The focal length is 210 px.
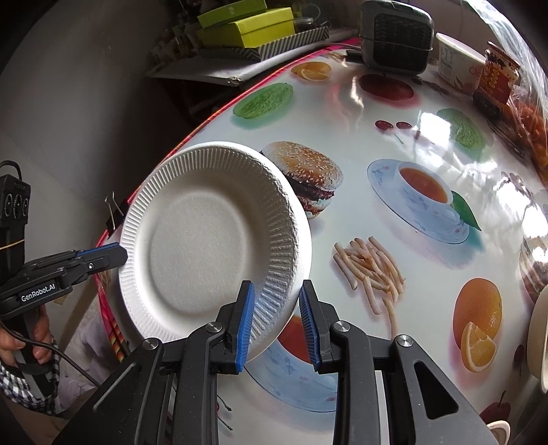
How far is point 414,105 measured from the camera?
19.1cm

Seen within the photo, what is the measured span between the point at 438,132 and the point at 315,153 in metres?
0.16

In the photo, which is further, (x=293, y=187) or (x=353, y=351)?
(x=293, y=187)

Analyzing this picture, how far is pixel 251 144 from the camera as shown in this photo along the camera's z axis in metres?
0.21

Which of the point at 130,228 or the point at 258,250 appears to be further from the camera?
the point at 130,228

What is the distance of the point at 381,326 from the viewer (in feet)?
0.40

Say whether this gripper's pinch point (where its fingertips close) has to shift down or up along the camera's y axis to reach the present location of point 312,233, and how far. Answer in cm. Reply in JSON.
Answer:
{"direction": "up", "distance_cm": 3.6}

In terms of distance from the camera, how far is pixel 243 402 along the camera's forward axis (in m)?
0.12

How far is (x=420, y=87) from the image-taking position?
20.5 cm

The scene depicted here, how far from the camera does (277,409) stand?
0.11 meters

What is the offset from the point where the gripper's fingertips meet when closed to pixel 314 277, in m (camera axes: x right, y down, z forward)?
(0.028, -0.004, 0.017)

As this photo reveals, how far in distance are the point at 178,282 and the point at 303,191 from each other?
4.98 inches

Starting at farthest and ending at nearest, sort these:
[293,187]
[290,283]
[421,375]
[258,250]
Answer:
1. [293,187]
2. [258,250]
3. [290,283]
4. [421,375]

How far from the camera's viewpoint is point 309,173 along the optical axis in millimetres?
181

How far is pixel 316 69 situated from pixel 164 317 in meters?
0.38

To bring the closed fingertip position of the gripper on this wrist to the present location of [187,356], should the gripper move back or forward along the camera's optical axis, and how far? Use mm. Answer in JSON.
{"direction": "back", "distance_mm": 70}

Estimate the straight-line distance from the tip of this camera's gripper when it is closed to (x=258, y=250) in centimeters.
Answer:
2.8

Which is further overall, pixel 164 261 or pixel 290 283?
pixel 164 261

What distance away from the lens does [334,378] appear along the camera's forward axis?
11.4 centimetres

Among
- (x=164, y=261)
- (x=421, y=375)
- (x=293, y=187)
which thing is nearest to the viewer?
(x=421, y=375)

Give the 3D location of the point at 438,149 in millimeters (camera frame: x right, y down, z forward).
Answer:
(175, -88, 160)

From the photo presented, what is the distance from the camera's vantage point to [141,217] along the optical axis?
6.42 inches

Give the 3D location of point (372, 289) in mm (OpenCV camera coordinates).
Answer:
(69, 40, 132)

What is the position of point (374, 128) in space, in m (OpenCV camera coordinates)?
(0.108, -0.112, 0.187)

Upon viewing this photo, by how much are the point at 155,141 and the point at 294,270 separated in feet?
3.62

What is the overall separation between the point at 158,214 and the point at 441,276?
0.780ft

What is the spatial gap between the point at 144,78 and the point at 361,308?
110.3 centimetres
